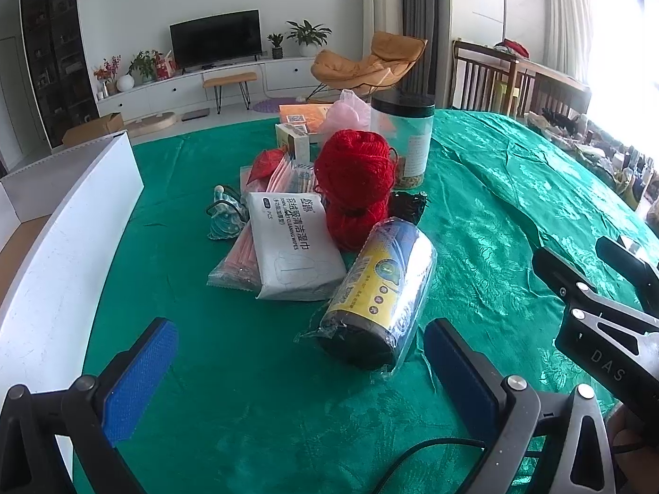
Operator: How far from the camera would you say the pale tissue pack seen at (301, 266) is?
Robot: 23.9 centimeters
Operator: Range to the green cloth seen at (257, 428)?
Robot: 16.1 centimeters
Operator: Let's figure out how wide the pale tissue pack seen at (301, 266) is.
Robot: 7.0 centimeters
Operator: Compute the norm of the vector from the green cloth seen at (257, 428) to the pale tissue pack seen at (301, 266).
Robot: 13.2 centimeters
